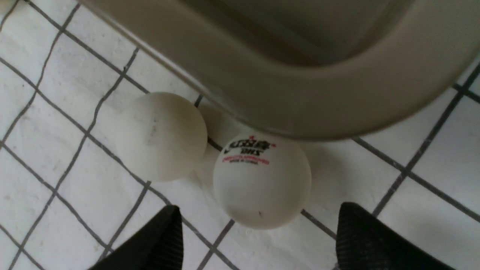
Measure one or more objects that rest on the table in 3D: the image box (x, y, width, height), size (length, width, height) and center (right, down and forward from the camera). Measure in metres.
white ping pong ball: [116, 92, 91, 90], [0.037, 0.035, 0.036], [-0.031, 0.002, 0.157] m

